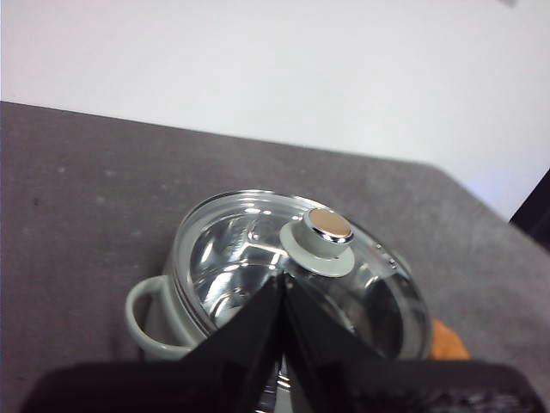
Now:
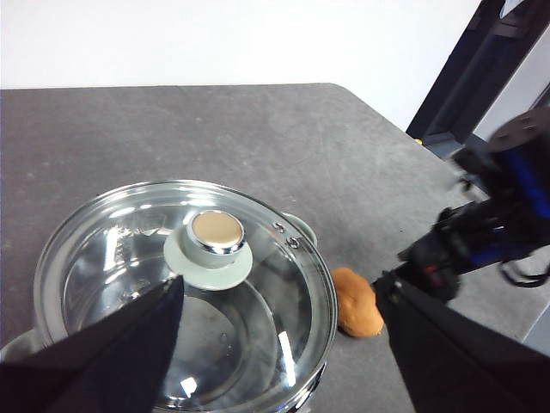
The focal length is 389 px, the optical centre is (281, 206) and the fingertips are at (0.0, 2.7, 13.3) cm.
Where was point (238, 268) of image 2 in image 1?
[341, 262]
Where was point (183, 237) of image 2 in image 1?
[297, 229]
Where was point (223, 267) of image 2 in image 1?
[327, 258]
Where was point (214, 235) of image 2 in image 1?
[326, 226]
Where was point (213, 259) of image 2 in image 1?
[322, 245]
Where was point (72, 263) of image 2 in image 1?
[206, 238]
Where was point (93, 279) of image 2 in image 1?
[214, 262]
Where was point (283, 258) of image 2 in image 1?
[371, 281]
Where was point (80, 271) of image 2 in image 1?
[207, 252]
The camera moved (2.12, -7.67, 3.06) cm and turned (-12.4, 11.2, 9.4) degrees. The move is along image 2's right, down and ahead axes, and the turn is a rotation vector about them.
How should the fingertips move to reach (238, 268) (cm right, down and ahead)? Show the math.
Match in image 1: (341, 262)
Lens distortion: small
Corrected for the turn = (341, 262) rotated by (12.4, -11.2, -9.4) degrees = (266, 173)
Disparity in y = 173 − 268 = -95 px
Pixels from centre = 173 − 206 = -33 px
Depth = (focal length × move down − pixels from centre × move ahead) ÷ disparity = (389 × (-7.67) − (-33) × 3.06) ÷ (-95) = (-2983.63 − (-100.98)) ÷ (-95) = -2882.65 ÷ (-95) = 30.3 cm
Right of the camera = (x − centre x) × depth ÷ focal length = (238 − 281) × 30.3 ÷ 389 = -3.3 cm
Down from the camera = (y − centre y) × depth ÷ focal length = (268 − 206) × 30.3 ÷ 389 = 4.8 cm
From the fingertips = (right, down, depth) − fingertips = (-3.3, 4.8, 30.3) − (0.0, 2.7, 13.3) = (-3.3, 2.1, 17.0) cm
Would the fingertips close on that exact spot? no
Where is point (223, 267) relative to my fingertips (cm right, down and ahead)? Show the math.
Match in image 1: (327, 258)
Lens distortion: small
Corrected for the turn = (327, 258) rotated by (12.4, -11.2, -9.4) degrees = (252, 172)
Disparity in y = 172 − 267 = -95 px
Pixels from centre = 172 − 206 = -34 px
Depth = (focal length × move down − pixels from centre × move ahead) ÷ disparity = (389 × (-7.67) − (-34) × 3.06) ÷ (-95) = (-2983.63 − (-104.04)) ÷ (-95) = -2879.59 ÷ (-95) = 30.3 cm
Right of the camera = (x − centre x) × depth ÷ focal length = (223 − 281) × 30.3 ÷ 389 = -4.5 cm
Down from the camera = (y − centre y) × depth ÷ focal length = (267 − 206) × 30.3 ÷ 389 = 4.8 cm
From the fingertips = (right, down, depth) − fingertips = (-4.5, 4.8, 30.3) − (0.0, 2.7, 13.3) = (-4.5, 2.1, 17.0) cm
Would the fingertips close on that exact spot? no
